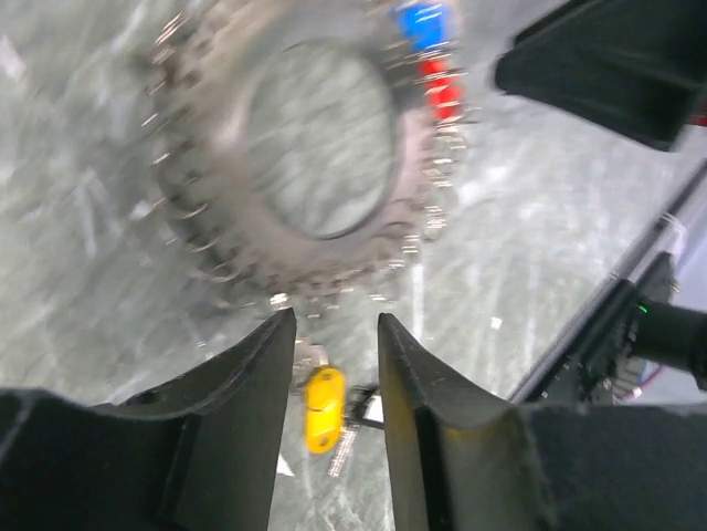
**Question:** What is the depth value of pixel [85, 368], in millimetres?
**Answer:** About 156 mm from the camera.

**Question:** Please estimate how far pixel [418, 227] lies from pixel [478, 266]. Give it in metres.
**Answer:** 0.066 m or so.

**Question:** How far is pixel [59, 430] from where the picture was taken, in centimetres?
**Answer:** It's roughly 3.8 cm from the lens.

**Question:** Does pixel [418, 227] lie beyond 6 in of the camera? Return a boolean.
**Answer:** true

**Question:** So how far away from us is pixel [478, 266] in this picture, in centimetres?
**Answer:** Pixel [478, 266] sits about 28.7 cm away.

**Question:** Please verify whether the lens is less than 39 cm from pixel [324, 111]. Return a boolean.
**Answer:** true

